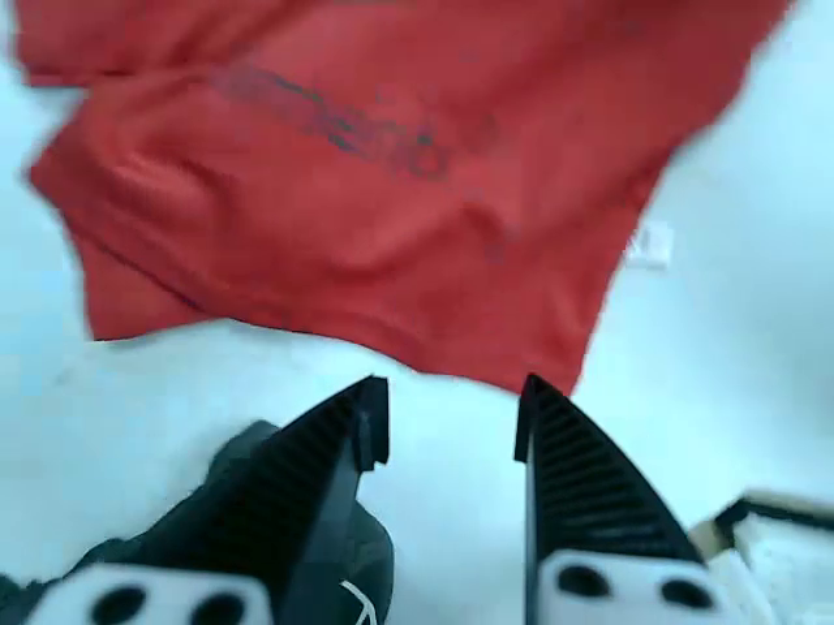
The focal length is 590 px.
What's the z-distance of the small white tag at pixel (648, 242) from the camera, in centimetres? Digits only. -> 21.6
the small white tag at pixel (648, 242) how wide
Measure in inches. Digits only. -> 0.6
